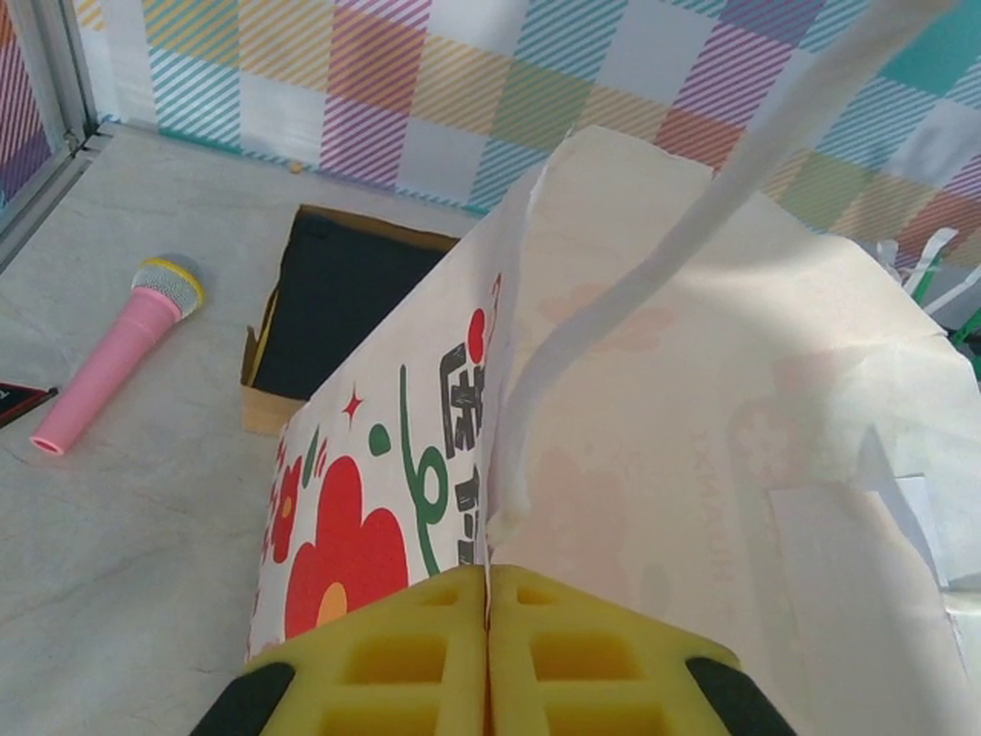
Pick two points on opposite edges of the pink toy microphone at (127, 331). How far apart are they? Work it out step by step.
Physical span ≈ 15.6 cm
Opposite edges: (31, 437), (185, 268)
Span in pixels = √((185 - 31)² + (437 - 268)²) = 229 px
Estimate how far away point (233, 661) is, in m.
0.35
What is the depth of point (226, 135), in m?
0.66
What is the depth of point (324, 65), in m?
0.60
